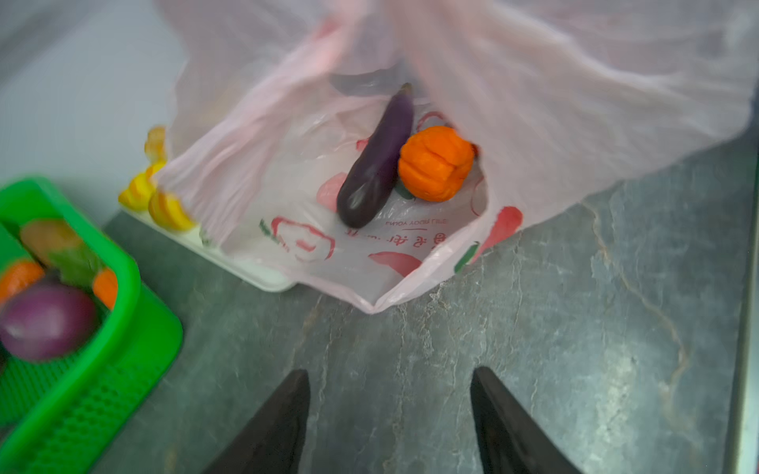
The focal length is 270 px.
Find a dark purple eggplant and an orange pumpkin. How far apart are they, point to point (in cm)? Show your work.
Dark purple eggplant: at (370, 181), depth ≈ 27.0 cm
Orange pumpkin: at (436, 162), depth ≈ 24.3 cm
Gap across the image ≈ 6.3 cm
Depth gap = 27.0 - 24.3 = 2.7 cm
Distance = sqrt(gap across the image^2 + depth gap^2) = sqrt(6.3^2 + 2.7^2) = 6.9 cm
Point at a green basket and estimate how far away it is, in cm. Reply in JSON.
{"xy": [69, 400], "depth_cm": 19.6}
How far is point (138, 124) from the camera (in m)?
0.444
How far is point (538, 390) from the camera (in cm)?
19.9
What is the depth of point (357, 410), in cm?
22.1
